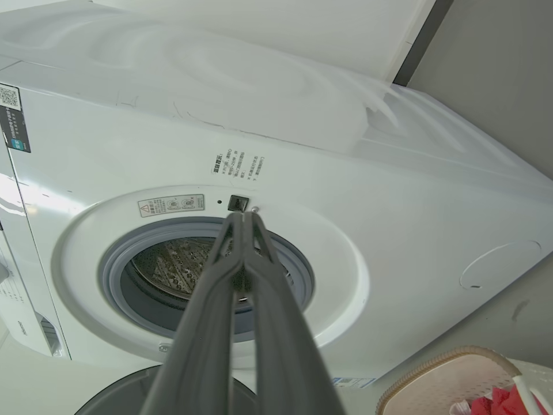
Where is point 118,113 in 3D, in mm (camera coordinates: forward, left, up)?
(234, 140, 84)

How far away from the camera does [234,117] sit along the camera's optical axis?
281 millimetres

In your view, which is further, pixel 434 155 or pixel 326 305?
pixel 326 305

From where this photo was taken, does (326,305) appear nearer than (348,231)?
No

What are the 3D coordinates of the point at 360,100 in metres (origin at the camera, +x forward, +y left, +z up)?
(0.520, -0.148, 0.191)

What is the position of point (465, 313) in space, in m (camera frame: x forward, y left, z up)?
(0.528, -0.329, -0.186)

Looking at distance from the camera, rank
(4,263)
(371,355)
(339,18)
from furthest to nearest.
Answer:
(339,18) > (371,355) > (4,263)

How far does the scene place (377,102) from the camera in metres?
0.541

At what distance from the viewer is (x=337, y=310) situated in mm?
512

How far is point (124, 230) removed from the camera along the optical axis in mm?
347

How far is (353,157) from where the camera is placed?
0.295m

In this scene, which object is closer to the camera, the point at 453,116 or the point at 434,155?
the point at 434,155

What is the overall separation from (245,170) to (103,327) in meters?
0.448

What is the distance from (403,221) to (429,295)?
0.626 feet

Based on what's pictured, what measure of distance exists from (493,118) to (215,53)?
1.802 feet

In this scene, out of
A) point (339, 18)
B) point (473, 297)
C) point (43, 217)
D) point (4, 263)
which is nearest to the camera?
point (43, 217)

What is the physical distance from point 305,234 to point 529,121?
1.511ft

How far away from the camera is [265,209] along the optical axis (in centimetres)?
34.7

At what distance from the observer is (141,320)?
49.1 centimetres

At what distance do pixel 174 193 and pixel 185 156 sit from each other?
0.067 m

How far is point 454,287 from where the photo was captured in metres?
0.464

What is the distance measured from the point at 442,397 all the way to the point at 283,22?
0.858 meters

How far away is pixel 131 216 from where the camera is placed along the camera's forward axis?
0.333 meters
